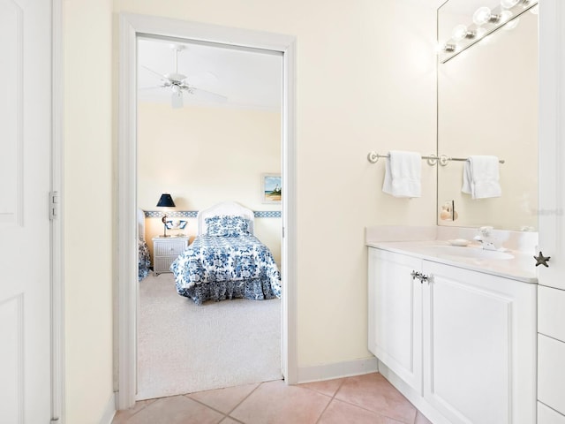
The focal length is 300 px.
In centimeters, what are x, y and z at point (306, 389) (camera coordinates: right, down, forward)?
(15, 113, 193)

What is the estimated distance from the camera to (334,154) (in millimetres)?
2059

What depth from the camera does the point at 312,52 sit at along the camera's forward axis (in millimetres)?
2010

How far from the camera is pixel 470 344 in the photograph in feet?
4.34

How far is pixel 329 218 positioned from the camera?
2.06 m

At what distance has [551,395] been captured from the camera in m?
1.03

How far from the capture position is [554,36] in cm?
106

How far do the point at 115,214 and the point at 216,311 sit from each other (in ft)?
6.44

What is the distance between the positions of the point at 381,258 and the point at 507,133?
1.06m

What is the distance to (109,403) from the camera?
64.1 inches

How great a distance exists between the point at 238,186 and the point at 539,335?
5.00 meters

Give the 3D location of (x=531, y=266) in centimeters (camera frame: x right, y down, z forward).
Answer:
(106, 23, 130)

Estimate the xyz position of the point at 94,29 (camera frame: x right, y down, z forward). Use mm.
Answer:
(-864, -836, 1390)

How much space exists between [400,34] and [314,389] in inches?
98.7

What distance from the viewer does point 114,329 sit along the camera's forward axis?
1.73 meters

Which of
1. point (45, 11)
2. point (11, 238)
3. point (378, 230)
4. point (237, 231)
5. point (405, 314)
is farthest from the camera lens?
point (237, 231)

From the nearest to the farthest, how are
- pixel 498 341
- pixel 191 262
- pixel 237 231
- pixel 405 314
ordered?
pixel 498 341 → pixel 405 314 → pixel 191 262 → pixel 237 231

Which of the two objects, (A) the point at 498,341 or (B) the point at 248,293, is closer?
(A) the point at 498,341

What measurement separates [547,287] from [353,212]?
3.84 ft

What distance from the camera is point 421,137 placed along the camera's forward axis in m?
2.26

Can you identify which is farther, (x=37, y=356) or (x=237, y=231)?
(x=237, y=231)

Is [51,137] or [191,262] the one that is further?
[191,262]

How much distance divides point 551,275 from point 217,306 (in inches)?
122
